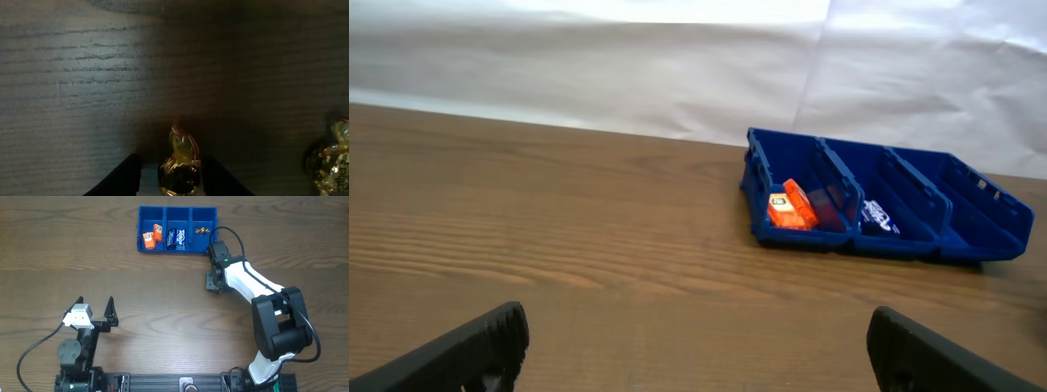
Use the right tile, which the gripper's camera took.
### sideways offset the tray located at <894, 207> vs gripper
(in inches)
right by 9.3 inches

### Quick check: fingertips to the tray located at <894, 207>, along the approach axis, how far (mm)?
337 millimeters

